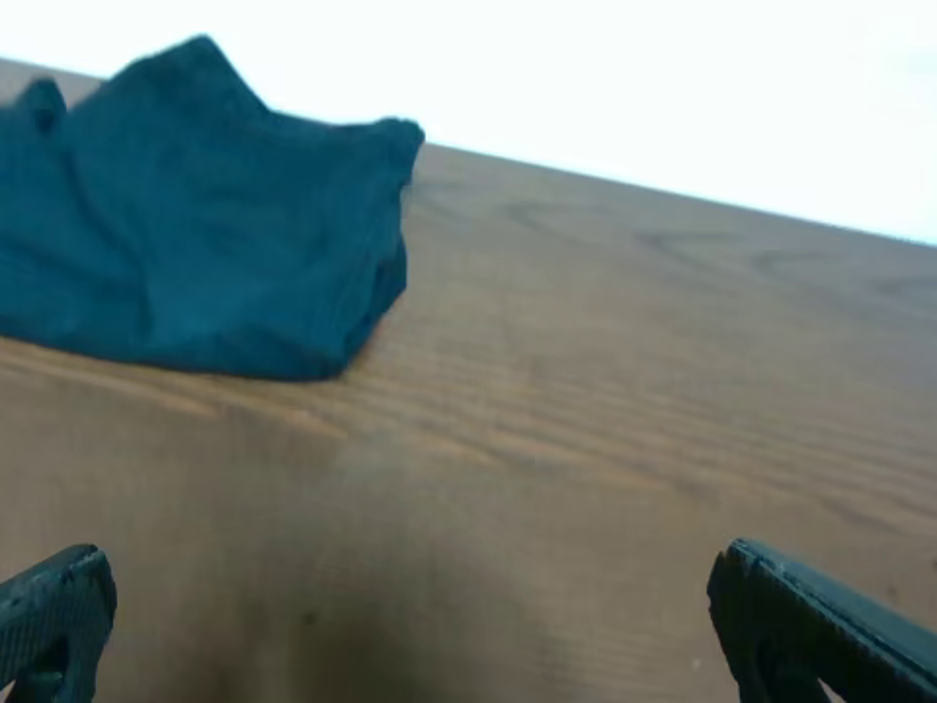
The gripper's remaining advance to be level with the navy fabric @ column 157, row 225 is 0.257 meters.
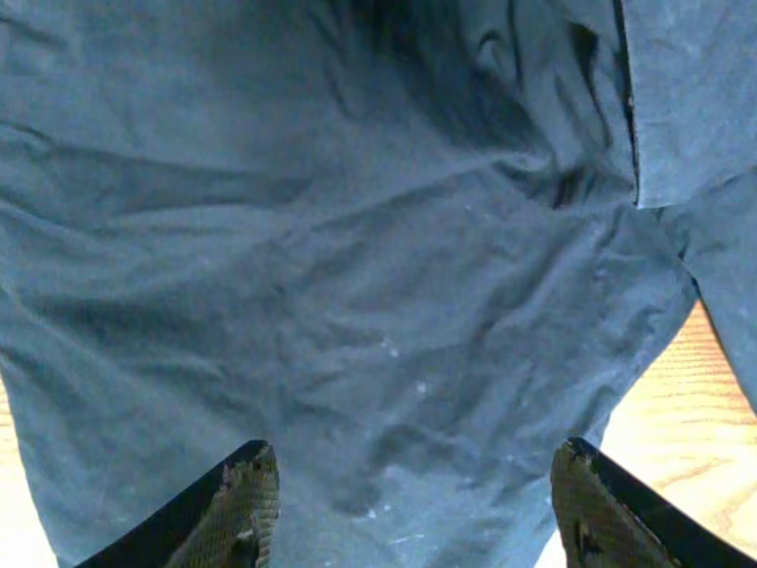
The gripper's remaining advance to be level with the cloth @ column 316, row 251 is 0.129 meters.
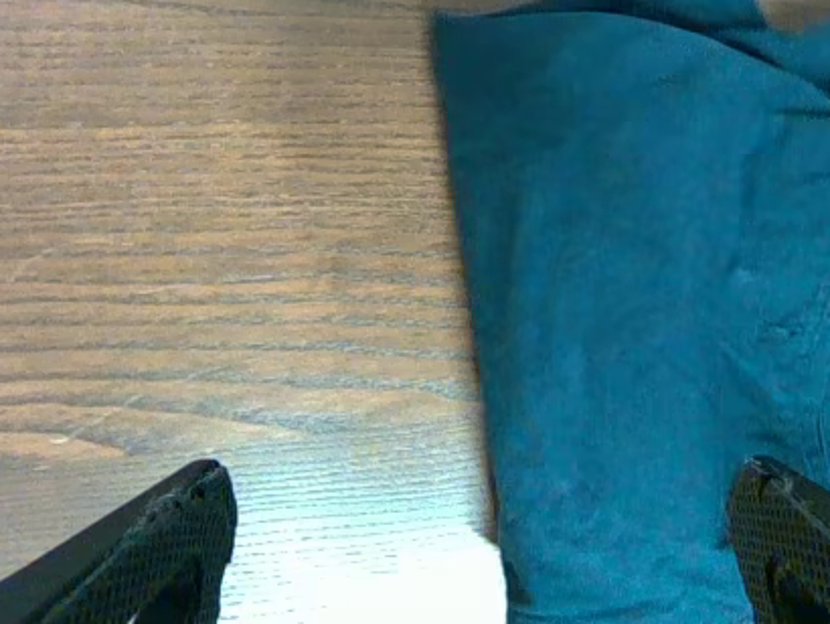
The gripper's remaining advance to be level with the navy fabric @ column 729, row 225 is 0.235 meters.
